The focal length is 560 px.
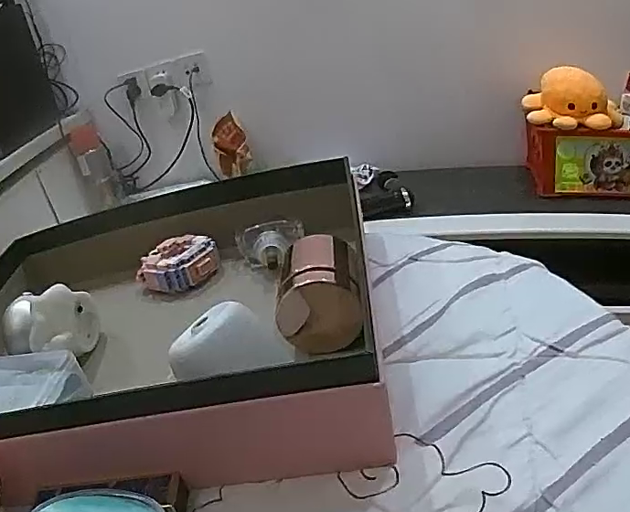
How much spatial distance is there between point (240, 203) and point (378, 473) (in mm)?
253

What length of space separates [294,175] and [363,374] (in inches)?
9.28

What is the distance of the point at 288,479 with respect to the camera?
0.23m

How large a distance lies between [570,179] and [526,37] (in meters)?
0.37

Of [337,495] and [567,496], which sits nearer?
[567,496]

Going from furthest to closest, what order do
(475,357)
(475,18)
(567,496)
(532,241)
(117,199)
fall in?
(117,199)
(475,18)
(532,241)
(475,357)
(567,496)

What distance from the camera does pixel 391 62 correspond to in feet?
4.29

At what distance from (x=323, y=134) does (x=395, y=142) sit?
0.18 metres

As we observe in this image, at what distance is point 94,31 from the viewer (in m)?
1.35

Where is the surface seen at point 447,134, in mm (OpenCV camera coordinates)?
(321, -314, 1367)

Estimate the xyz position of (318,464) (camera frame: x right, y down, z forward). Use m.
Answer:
(0.002, 0.088, 0.227)

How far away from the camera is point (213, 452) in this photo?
0.735ft

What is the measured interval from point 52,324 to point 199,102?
119.1 cm

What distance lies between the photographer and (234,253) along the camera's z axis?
1.403 feet

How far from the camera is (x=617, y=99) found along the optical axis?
122.9cm

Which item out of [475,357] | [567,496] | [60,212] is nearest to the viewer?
[567,496]

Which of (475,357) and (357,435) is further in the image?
(475,357)

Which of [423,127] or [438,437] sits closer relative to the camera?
[438,437]

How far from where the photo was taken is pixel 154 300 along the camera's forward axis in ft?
1.28

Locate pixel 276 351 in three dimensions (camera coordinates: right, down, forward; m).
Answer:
(-0.018, 0.044, 0.257)

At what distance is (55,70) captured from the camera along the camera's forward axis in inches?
55.37

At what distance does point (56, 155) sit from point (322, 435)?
1328mm

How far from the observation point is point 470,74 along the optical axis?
1284 mm
